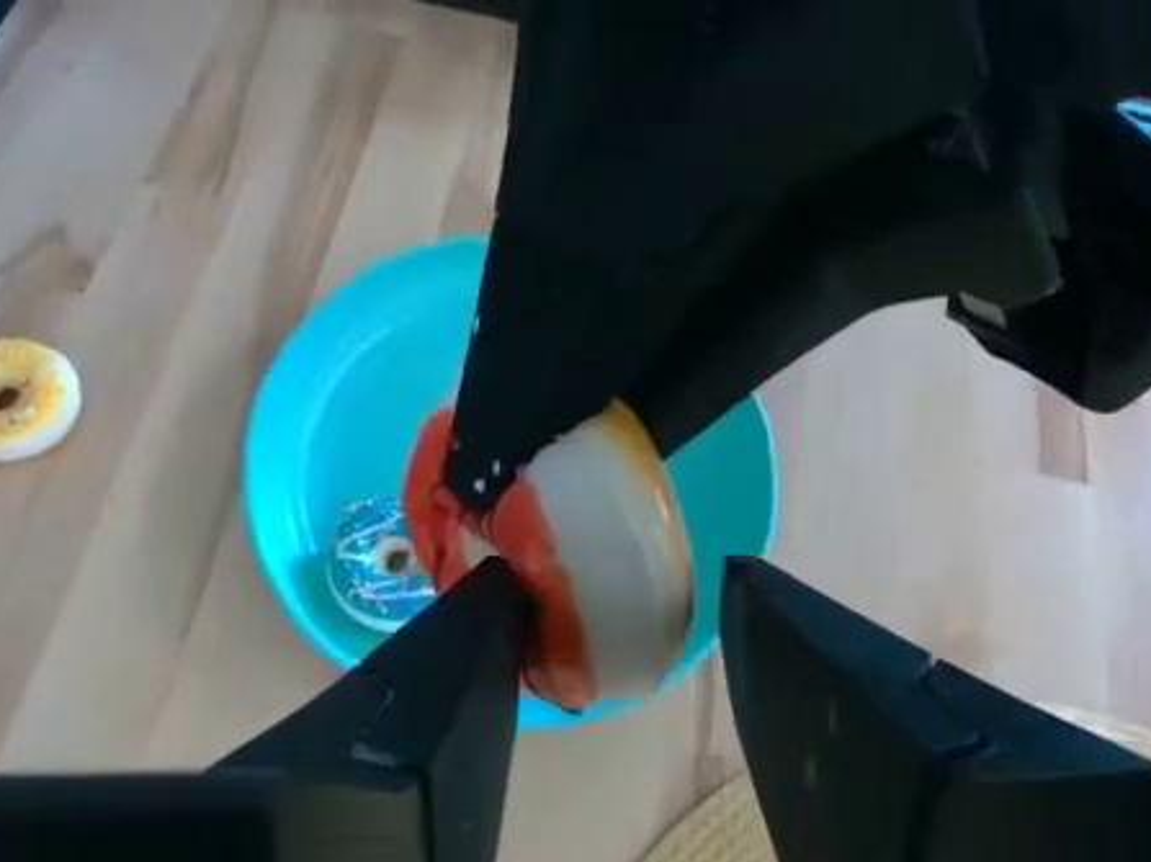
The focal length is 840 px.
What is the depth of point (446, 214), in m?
0.383
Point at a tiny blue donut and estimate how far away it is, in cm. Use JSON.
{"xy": [374, 575], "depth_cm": 29.1}
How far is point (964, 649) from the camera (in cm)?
32.7
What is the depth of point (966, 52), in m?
0.080
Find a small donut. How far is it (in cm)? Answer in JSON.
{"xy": [9, 387], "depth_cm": 30.8}
